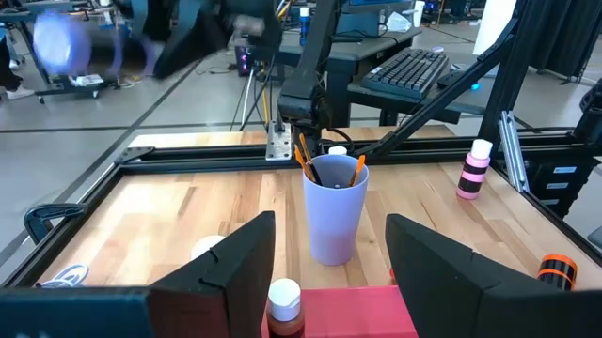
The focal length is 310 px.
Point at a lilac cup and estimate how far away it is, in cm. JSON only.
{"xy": [333, 205], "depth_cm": 34.0}
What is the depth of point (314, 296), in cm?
28.8
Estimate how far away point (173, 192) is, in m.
0.540
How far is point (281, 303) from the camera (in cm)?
24.0
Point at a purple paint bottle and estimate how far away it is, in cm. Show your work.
Pixel: (477, 158)
Edges: (466, 198), (484, 139)
Size in the image = √((484 - 466)² + (198 - 139)²) = 62 px
True size ≈ 10.1 cm
Depth = focal length · true size / size in the image = 310 · 10.1 / 62 = 50.5 cm
